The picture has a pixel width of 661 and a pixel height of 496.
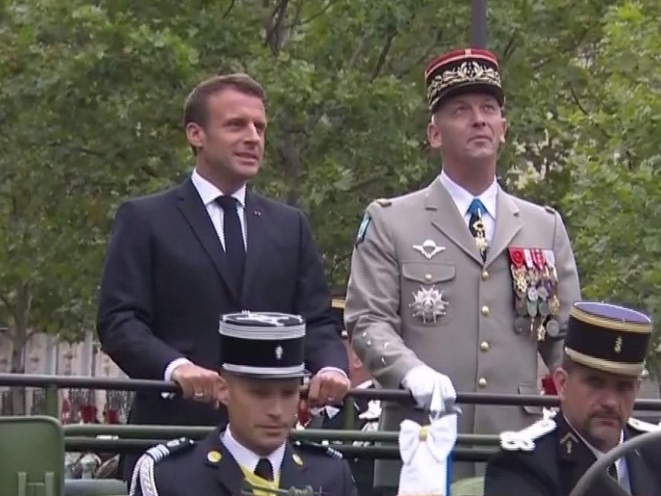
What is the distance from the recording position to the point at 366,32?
4285cm

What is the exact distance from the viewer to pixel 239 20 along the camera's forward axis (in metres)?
43.2

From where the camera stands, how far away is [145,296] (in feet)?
40.5

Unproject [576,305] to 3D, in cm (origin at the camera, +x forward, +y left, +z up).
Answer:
(1051, -68, -16)

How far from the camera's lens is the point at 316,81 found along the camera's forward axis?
4144cm

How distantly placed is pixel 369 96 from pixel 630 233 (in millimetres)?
3254

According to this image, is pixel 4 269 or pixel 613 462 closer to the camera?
pixel 613 462

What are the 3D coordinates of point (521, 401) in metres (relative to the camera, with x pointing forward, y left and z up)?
(11.97, -0.60, -0.48)

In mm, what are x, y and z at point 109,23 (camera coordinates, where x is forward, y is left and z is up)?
(41047, 2381, 2416)

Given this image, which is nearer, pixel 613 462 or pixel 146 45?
pixel 613 462

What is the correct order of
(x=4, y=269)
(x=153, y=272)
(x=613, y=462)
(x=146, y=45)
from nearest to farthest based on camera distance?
(x=613, y=462) → (x=153, y=272) → (x=146, y=45) → (x=4, y=269)

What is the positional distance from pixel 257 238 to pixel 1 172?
3355 cm

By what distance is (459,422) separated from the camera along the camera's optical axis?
42.3 ft

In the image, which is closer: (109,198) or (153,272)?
(153,272)

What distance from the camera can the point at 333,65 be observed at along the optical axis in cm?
4328

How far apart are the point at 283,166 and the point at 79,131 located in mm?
2434

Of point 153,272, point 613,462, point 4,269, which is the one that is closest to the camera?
point 613,462

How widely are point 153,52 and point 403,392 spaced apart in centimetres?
2955

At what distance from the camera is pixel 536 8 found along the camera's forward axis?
43674 mm

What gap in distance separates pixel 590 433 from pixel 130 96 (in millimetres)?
31880

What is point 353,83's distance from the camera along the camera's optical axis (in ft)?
136

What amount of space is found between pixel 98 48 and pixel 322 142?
115 inches

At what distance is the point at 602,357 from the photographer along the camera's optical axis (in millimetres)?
10130
